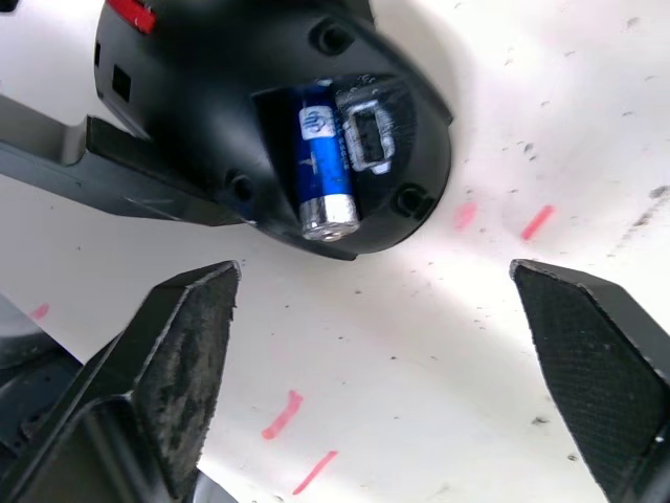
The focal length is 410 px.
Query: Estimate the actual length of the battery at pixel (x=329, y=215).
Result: close to 1.5 in
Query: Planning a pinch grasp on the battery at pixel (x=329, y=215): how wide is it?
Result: Probably around 0.5 in.
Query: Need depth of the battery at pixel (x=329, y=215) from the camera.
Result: Somewhere near 3.9 in.
